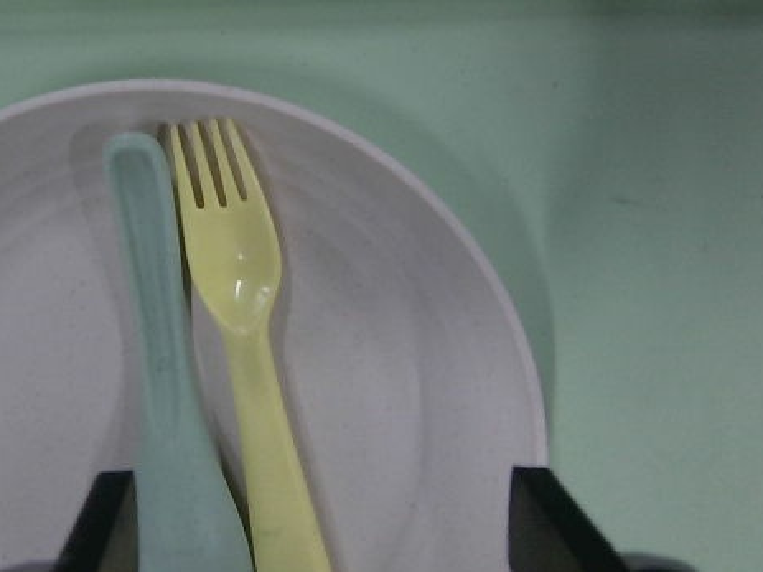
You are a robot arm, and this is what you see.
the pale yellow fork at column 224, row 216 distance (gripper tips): 7.9 centimeters
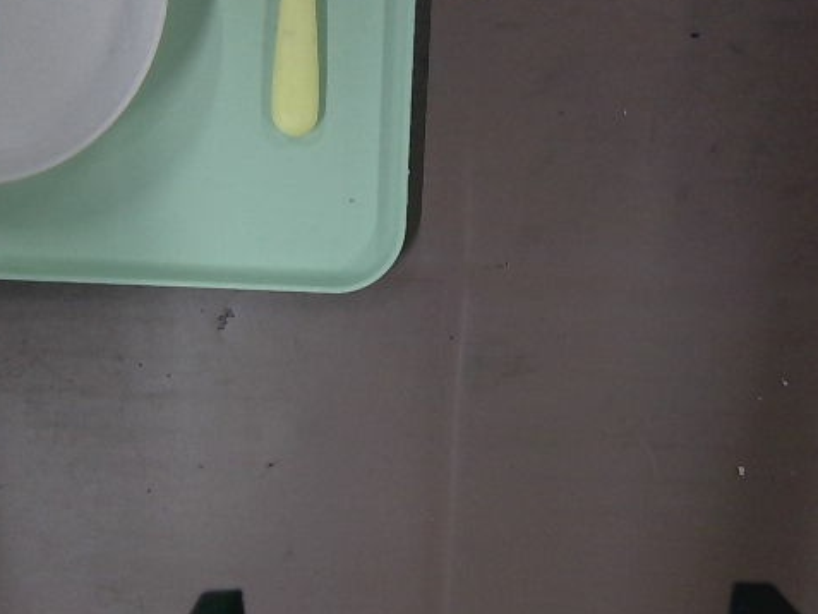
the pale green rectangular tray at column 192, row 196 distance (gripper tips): 29.0 centimeters
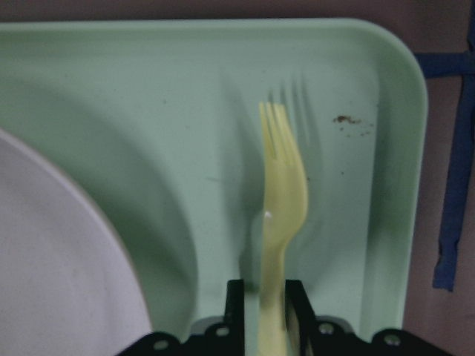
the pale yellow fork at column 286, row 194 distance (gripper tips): 5.4 centimeters
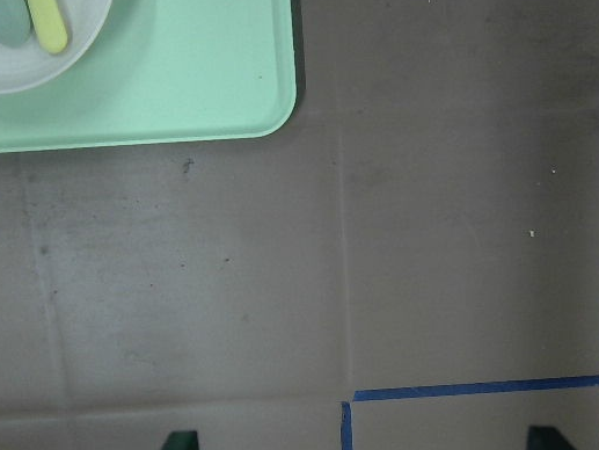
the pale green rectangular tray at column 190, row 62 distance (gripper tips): 34.0 centimeters
